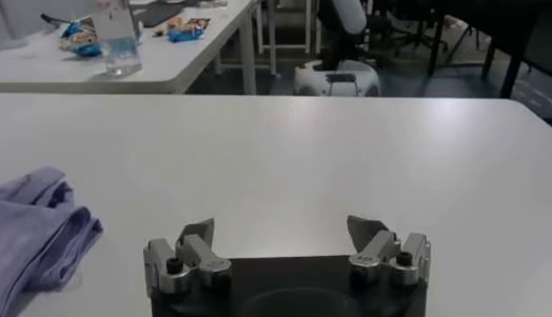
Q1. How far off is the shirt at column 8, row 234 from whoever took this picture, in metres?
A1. 0.297 metres

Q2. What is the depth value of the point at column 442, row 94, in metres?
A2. 2.625 metres

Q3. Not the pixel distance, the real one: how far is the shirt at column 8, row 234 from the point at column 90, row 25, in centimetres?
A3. 90.9 centimetres

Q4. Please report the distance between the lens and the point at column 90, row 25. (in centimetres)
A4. 103.0 centimetres

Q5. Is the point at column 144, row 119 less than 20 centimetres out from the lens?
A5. No

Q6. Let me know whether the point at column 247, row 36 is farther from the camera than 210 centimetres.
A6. No

